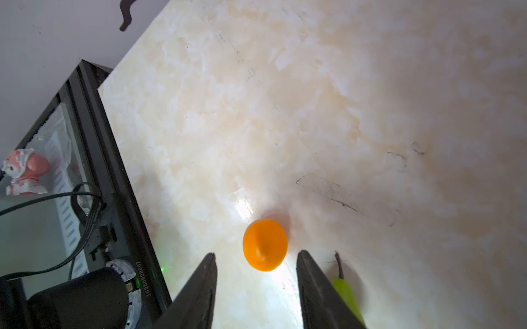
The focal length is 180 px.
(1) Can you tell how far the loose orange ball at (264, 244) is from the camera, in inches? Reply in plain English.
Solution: The z-distance from the camera to the loose orange ball at (264, 244) is 5.0 in.
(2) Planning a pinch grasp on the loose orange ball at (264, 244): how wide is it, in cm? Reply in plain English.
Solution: The true width of the loose orange ball at (264, 244) is 3.3 cm.
